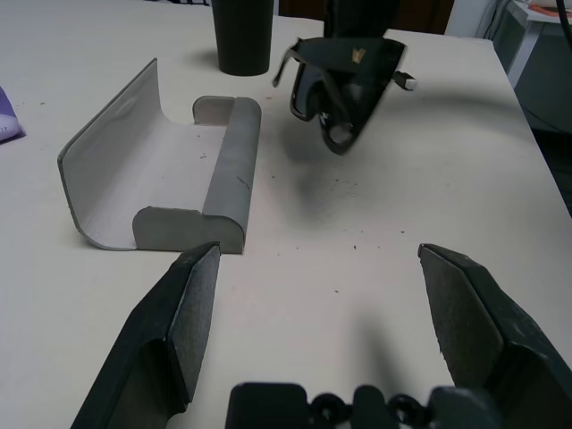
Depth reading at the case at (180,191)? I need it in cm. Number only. 22.3
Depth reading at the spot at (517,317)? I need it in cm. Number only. 7.8
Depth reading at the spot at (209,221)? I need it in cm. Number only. 17.4
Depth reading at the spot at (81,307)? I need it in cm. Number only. 15.4
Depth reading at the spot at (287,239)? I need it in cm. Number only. 19.4
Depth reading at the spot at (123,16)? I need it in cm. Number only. 61.8
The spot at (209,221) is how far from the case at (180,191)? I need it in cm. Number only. 6.0
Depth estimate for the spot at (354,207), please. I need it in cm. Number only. 21.8
